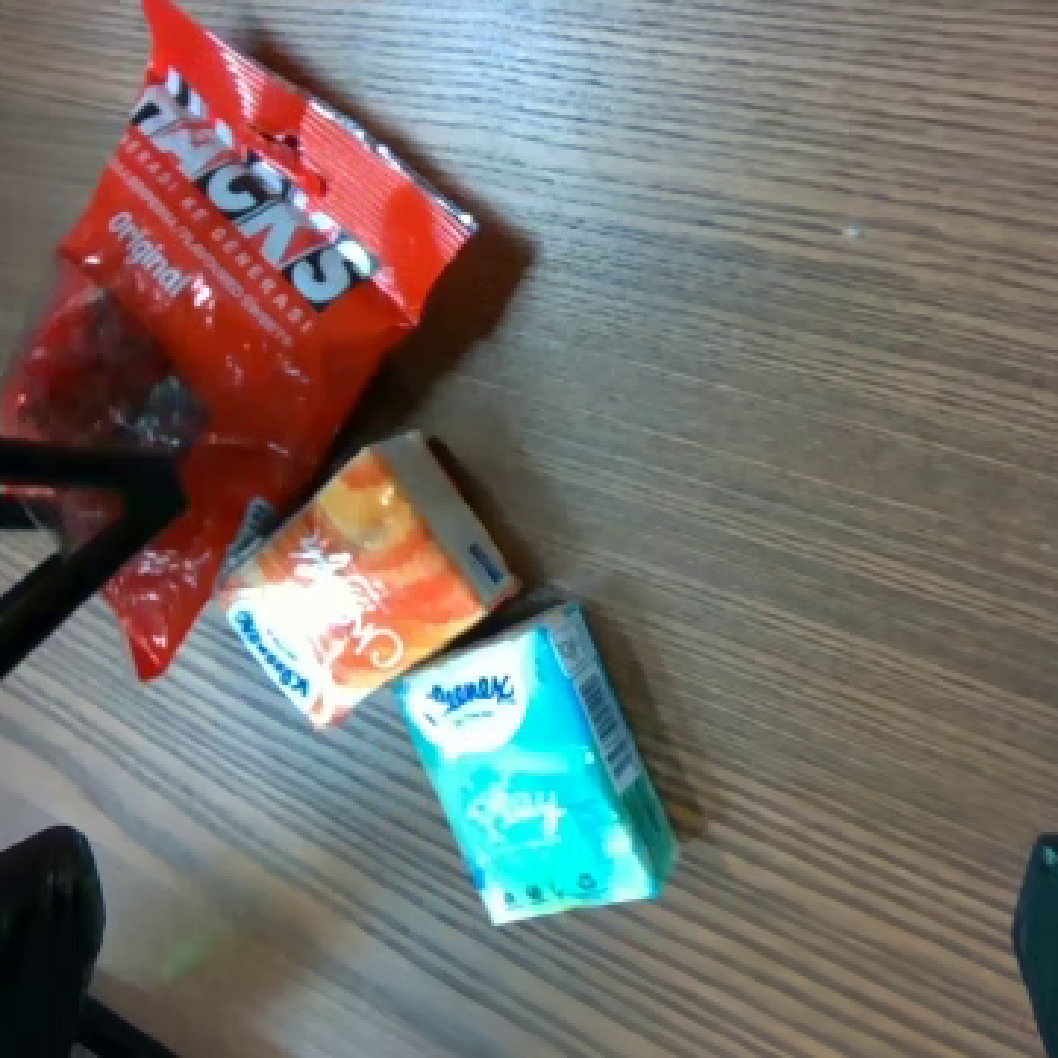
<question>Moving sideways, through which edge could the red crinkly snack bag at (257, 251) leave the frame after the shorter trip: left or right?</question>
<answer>left</answer>
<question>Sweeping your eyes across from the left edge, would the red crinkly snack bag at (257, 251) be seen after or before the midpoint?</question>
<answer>before</answer>
